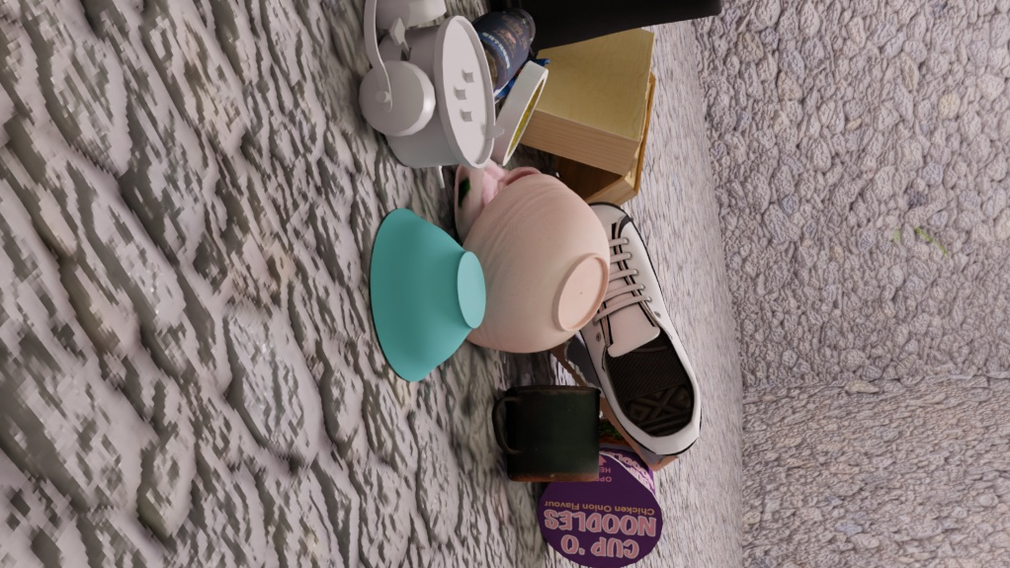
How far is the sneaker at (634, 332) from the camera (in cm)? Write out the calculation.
Edges: (591, 204), (685, 451)
Physical span across the view ≈ 23.6 cm
Apparent span = √((685 − 591)² + (451 − 204)²) = 264 px
Focal length ≈ 910 px
Depth = focal length × physical span / apparent span = 910 × 23.6 / 264 = 81.3 cm
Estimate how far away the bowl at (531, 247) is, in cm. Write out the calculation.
Edges: (531, 168), (531, 353)
Physical span across the view ≈ 15.0 cm
Apparent span = 353 − 168 = 185 px
Depth = focal length × physical span / apparent span = 910 × 15.0 / 185 = 73.8 cm
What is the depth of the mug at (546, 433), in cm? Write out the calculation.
Edges: (493, 432), (599, 432)
Physical span across the view ≈ 9.3 cm
Apparent span = 599 − 493 = 106 px
Depth = focal length × physical span / apparent span = 910 × 9.3 / 106 = 79.8 cm
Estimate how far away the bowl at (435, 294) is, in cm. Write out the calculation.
Edges: (407, 209), (409, 382)
Physical span across the view ≈ 12.1 cm
Apparent span = √((409 − 407)² + (382 − 209)²) = 173 px
Depth = focal length × physical span / apparent span = 910 × 12.1 / 173 = 63.6 cm
